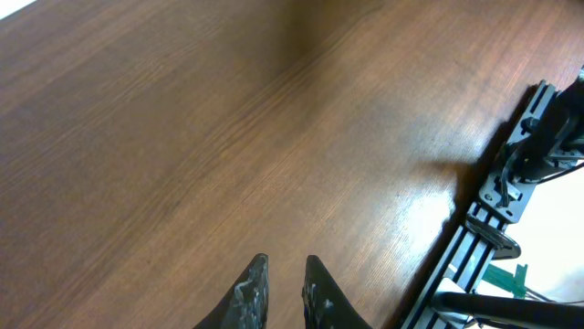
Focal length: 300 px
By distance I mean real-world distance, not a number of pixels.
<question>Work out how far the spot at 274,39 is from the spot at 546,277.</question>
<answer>57.1 cm</answer>
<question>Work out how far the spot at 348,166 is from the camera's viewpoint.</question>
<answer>45.6 cm</answer>
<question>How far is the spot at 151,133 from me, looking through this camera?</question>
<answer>43.7 cm</answer>
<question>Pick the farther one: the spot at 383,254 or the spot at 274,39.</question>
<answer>the spot at 274,39</answer>
